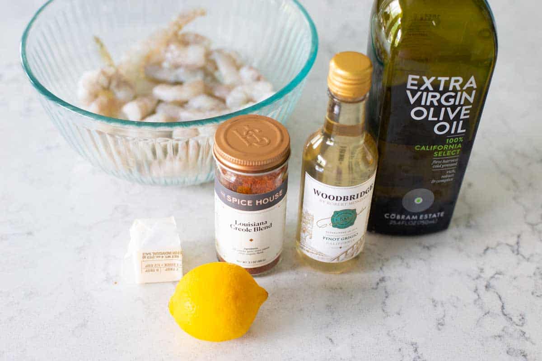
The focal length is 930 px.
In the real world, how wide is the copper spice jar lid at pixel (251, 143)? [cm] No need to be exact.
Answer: 5
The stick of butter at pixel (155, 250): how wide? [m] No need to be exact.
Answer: 0.04
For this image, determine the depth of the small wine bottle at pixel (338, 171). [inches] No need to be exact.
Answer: 27
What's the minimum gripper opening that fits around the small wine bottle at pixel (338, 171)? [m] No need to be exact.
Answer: 0.05
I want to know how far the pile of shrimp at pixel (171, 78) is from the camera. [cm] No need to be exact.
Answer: 87
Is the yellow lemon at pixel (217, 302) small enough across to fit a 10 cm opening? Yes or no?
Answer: Yes.
